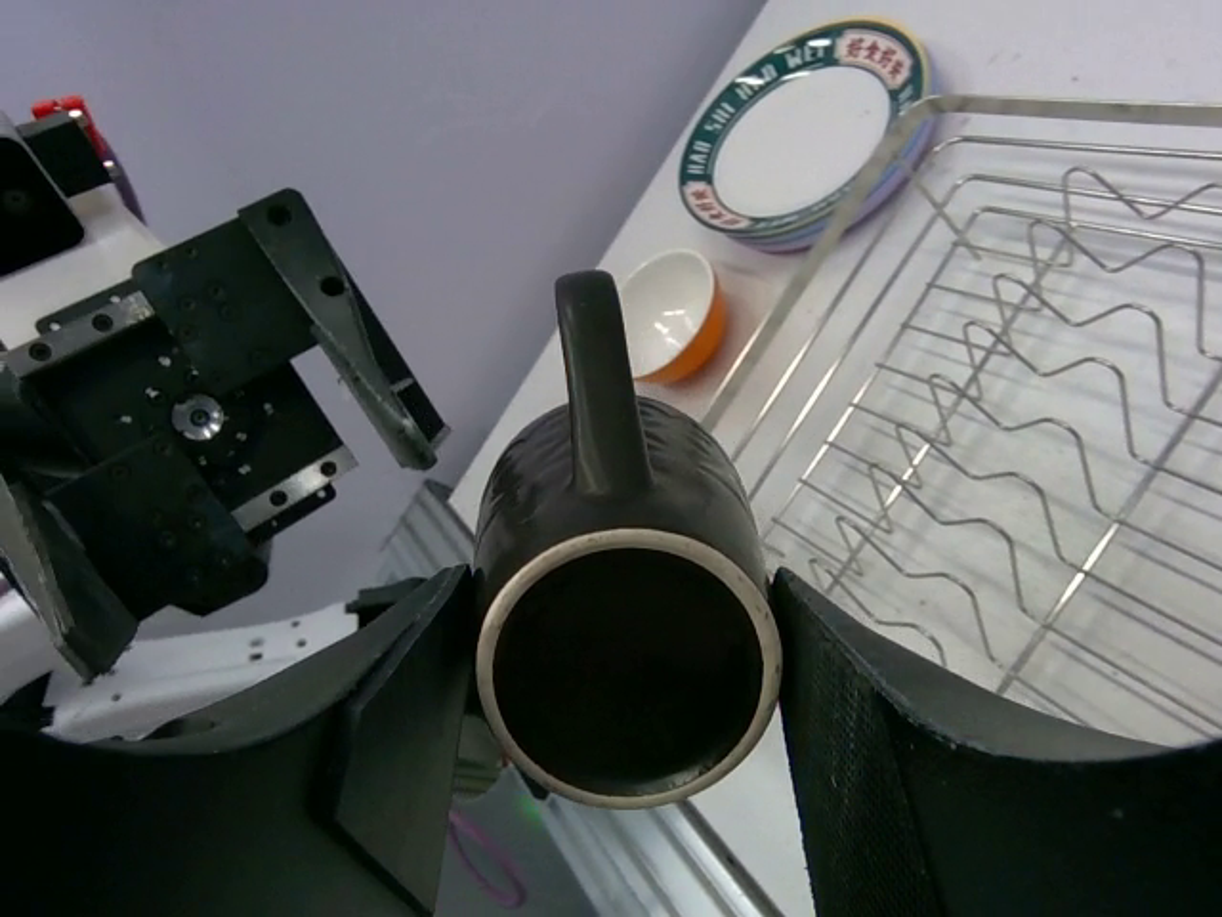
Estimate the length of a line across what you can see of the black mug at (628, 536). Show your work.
True size ≈ 7.9 cm
Edges: (628, 350), (628, 807)
Size in pixels = 807 − 350 = 457 px
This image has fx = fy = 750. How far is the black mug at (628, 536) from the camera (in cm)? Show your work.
Distance from the camera = focal length × true size / size in pixels = 750 × 7.9 / 457 = 13.0 cm
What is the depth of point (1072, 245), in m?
0.446
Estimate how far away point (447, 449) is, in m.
0.821
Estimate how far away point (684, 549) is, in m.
0.114
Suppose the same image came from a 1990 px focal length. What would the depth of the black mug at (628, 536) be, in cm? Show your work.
Distance from the camera = focal length × true size / size in pixels = 1990 × 7.9 / 457 = 34.4 cm
